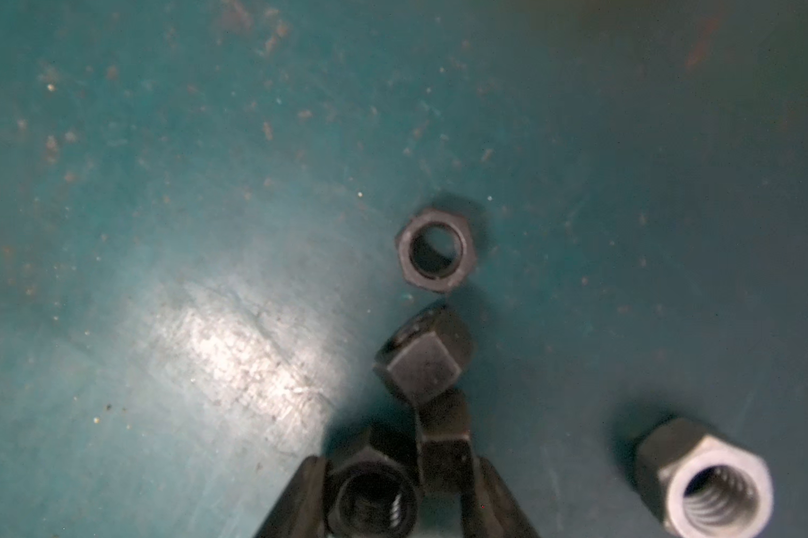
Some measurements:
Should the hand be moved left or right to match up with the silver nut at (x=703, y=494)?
Right
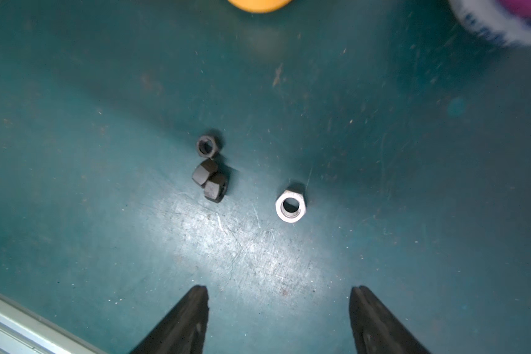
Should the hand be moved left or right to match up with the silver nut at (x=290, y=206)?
Right
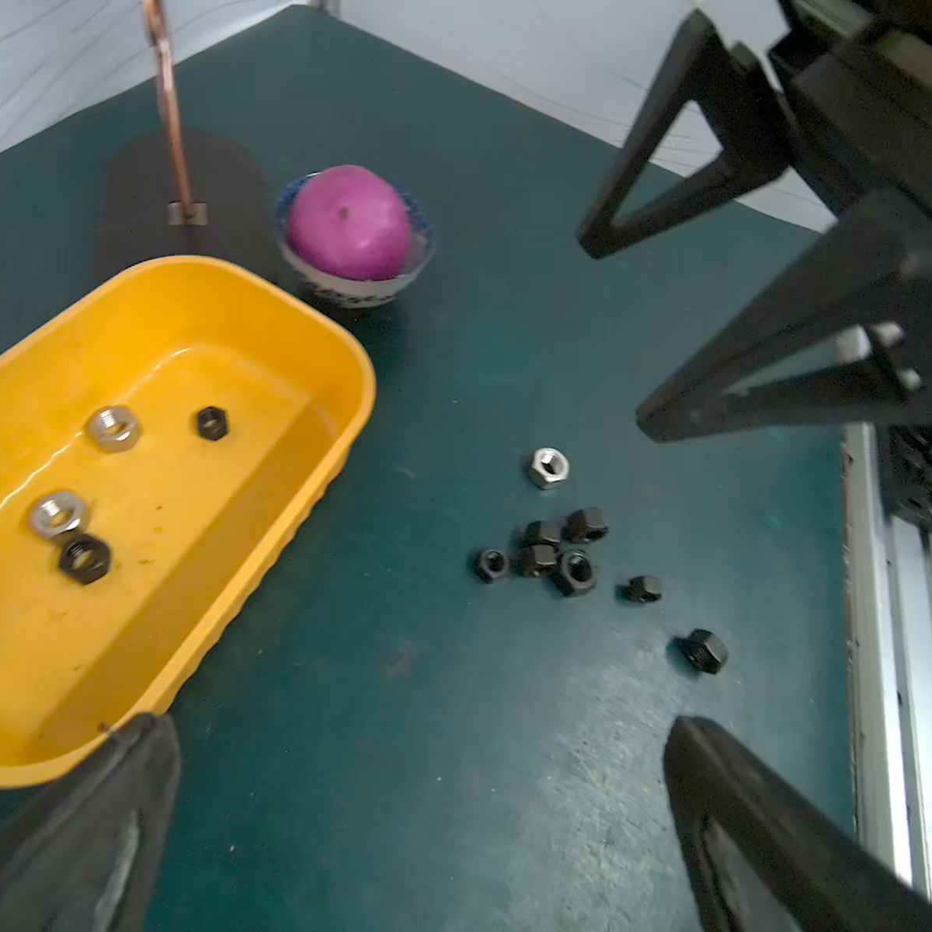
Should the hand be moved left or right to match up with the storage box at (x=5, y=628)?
Left
